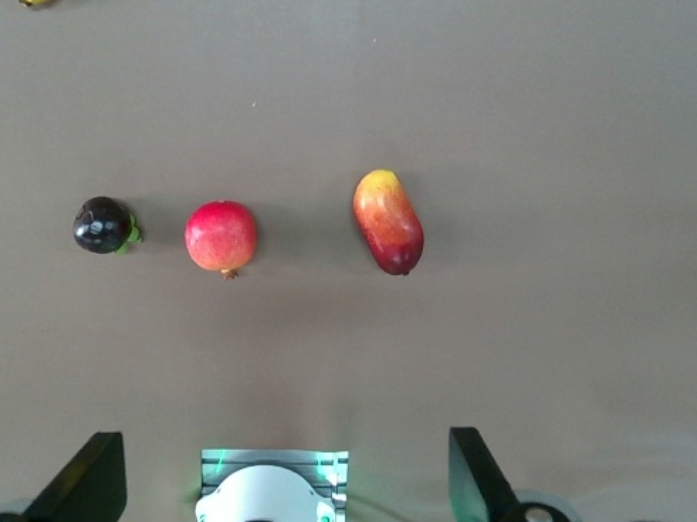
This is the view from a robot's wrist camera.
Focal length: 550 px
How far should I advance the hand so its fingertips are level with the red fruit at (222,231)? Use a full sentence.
Only counting the approach direction, the red fruit at (222,231) is forward of the fingertip plane by 41.9 centimeters.

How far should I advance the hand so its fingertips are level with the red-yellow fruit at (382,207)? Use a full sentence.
Only counting the approach direction, the red-yellow fruit at (382,207) is forward of the fingertip plane by 42.6 centimeters.

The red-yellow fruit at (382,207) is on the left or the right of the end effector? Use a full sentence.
The lateral correction needed for the red-yellow fruit at (382,207) is to the right.

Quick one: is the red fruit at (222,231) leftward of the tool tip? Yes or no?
yes

